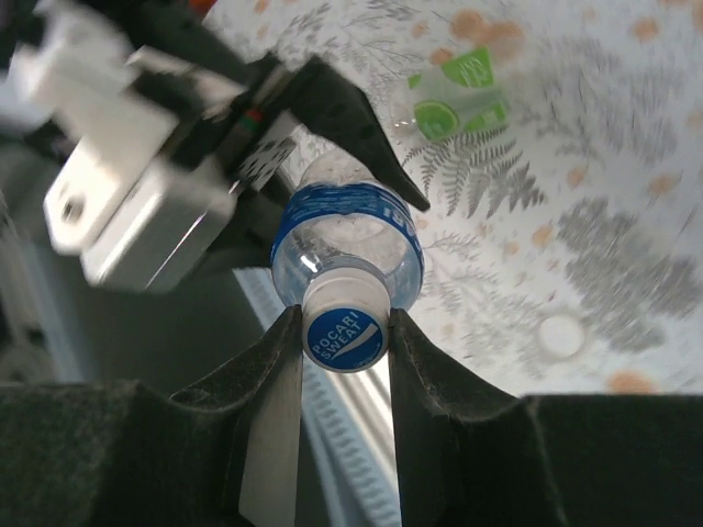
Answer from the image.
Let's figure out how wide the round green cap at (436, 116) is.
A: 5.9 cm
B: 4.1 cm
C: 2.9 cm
B
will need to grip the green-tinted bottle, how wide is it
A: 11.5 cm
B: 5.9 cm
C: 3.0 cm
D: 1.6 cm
B
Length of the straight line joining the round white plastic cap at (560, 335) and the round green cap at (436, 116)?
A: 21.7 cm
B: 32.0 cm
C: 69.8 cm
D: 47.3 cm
A
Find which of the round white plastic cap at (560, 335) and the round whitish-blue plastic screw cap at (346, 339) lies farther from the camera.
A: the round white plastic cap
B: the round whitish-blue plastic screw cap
A
